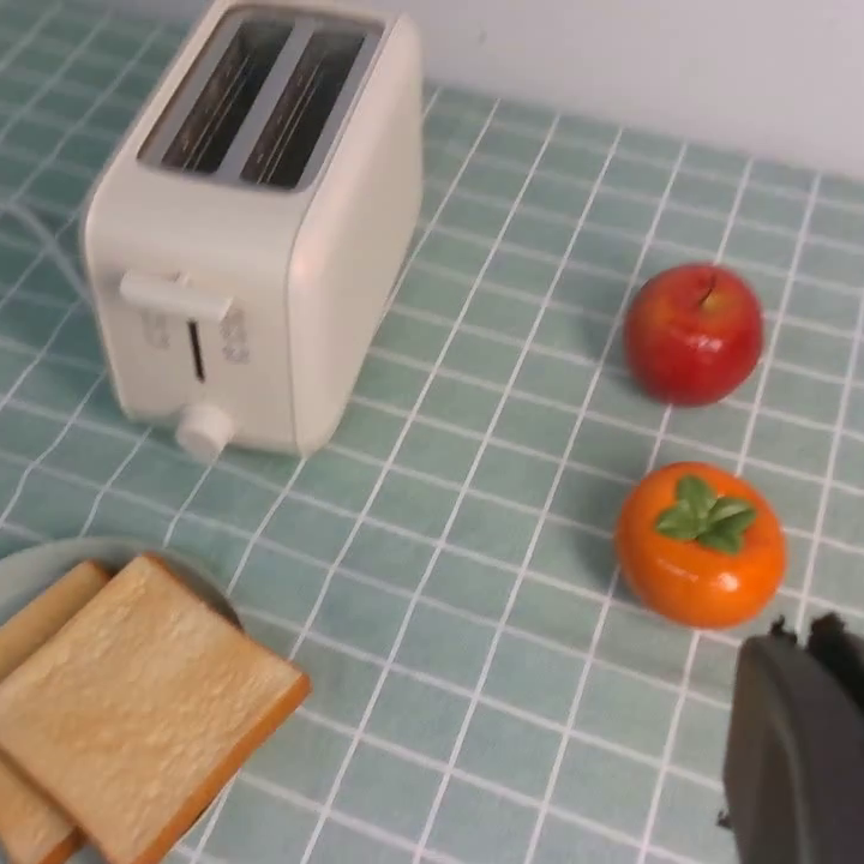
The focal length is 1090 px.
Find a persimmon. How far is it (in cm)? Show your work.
Location: (700, 546)
Edges: (620, 513), (781, 580)
Apparent size = √((781 − 620)² + (580 − 513)²) = 174 px
Actual size ≈ 8.4 cm
Depth = focal length × actual size ÷ apparent size = 1090 × 8.4 ÷ 174 = 52.6 cm
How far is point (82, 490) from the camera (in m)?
0.643
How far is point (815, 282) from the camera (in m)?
0.729
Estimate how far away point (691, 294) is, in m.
0.626
